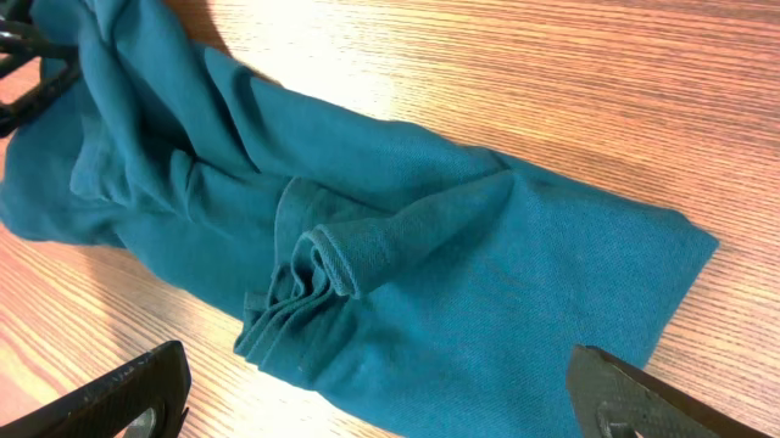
Q: How much reach is still needed along the approach axis to get level with the blue cloth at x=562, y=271?
A. 15.1 cm
B. 22.6 cm
C. 10.1 cm
A: C.
Q: If the gripper were to line up with the blue cloth, would it shift left or right?
A. right
B. left
A: A.
